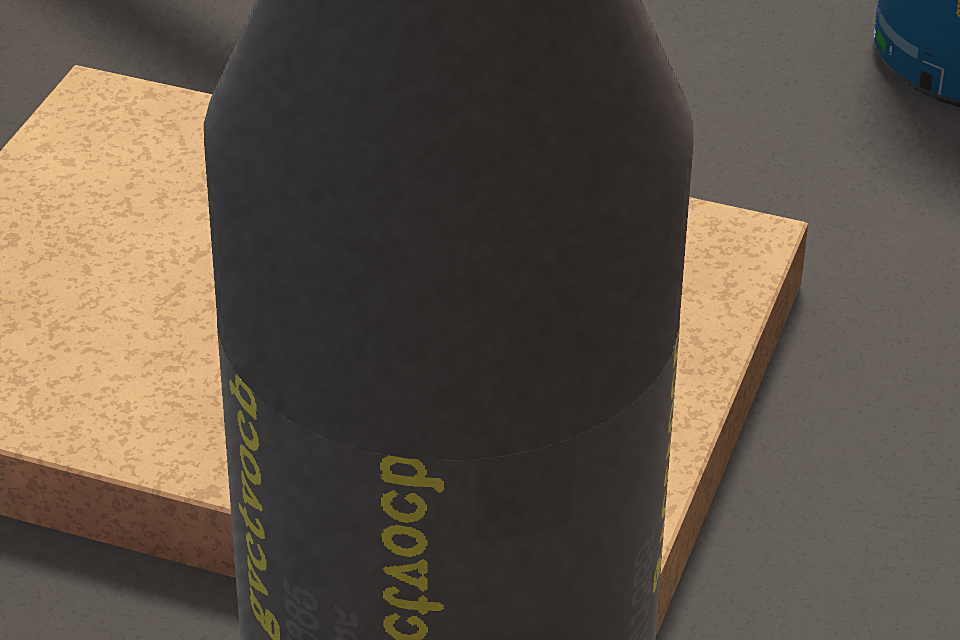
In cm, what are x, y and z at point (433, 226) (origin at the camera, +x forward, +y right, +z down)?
(35.5, -0.7, -1.3)

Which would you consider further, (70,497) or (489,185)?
(70,497)

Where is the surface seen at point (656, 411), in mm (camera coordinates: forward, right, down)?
(401, 28, 15)

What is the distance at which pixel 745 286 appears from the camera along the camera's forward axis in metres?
0.619

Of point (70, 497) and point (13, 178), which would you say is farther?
point (13, 178)

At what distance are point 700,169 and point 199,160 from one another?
14.0 cm

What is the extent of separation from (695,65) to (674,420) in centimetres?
18.3

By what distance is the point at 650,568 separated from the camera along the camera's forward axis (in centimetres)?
42.7

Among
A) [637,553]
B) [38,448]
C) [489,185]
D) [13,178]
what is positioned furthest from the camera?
[13,178]

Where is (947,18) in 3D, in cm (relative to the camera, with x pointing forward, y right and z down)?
(69.9, 13.1, -8.5)

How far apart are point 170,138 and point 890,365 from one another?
19.9cm

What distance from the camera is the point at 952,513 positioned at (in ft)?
1.931

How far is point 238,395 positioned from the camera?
39.8 cm

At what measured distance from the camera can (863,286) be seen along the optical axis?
65.4cm

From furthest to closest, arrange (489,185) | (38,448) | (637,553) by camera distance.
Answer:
(38,448) → (637,553) → (489,185)

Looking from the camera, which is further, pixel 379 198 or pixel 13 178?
pixel 13 178

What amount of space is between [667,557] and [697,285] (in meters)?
0.095

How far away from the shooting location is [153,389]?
23.12 inches

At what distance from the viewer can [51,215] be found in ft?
2.097

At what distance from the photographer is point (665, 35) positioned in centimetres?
74.7

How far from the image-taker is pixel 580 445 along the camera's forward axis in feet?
1.268

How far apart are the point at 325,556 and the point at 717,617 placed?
18.1 centimetres

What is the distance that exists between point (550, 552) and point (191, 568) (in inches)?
7.54
